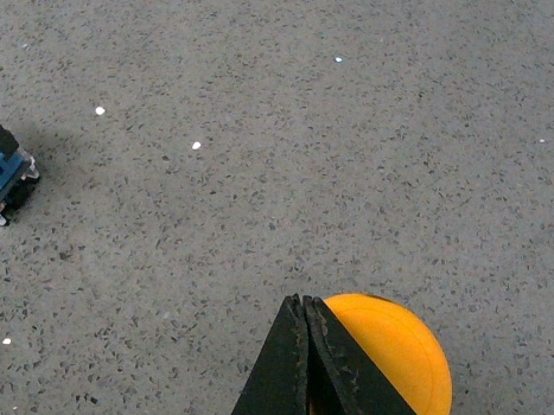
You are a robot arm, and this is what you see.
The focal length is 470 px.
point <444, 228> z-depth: 21.9 cm
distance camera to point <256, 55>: 27.2 cm
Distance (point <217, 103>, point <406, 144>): 10.0 cm
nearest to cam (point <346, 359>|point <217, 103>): point <346, 359>
